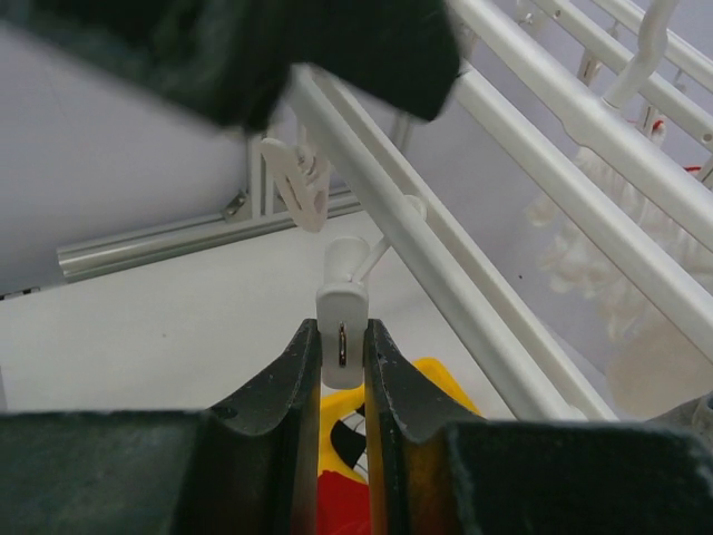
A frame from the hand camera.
- the spot at column 27, row 123 depth (from camera): 0.501 m.
- the spot at column 709, row 331 to the striped sock at column 354, row 440 dist: 0.402 m.
- distant one of the spot at column 264, row 314, the spot at column 130, row 389: The spot at column 264, row 314.
- nearer the camera, the striped sock at column 354, row 440 or the spot at column 709, row 331: The spot at column 709, row 331.
- camera distance the spot at column 158, row 204 minus the spot at column 326, row 474: 0.216 m.
